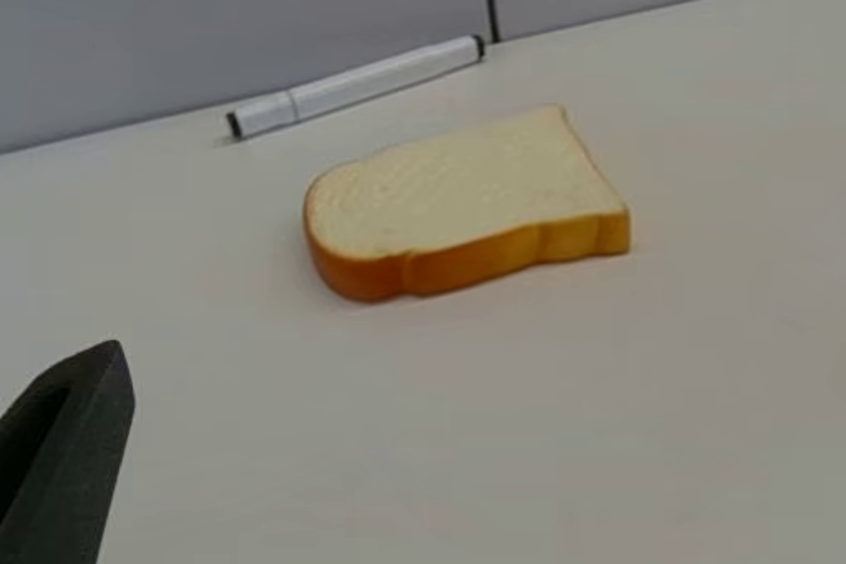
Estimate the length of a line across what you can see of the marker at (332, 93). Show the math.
True size ~ 15.4 cm
Edges: (230, 125), (485, 46)
Apparent size = sqrt((485 - 230)**2 + (125 - 46)**2) = 267 px
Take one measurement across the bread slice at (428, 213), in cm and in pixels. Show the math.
True size ~ 13.0 cm
Edges: (307, 240), (600, 176)
Apparent size = sqrt((600 - 307)**2 + (240 - 176)**2) = 300 px
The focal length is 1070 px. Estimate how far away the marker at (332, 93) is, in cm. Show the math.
Depth = focal length * true size / apparent size = 1070 * 15.4 / 267 = 61.7 cm
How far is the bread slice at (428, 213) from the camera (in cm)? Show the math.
Depth = focal length * true size / apparent size = 1070 * 13.0 / 300 = 46.4 cm
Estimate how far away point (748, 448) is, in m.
0.361
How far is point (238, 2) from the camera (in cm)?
60.3
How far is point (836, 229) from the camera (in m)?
0.446
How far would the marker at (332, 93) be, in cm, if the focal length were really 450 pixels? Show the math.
Depth = focal length * true size / apparent size = 450 * 15.4 / 267 = 26.0 cm
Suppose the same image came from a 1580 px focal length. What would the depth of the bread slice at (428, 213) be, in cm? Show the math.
Depth = focal length * true size / apparent size = 1580 * 13.0 / 300 = 68.5 cm
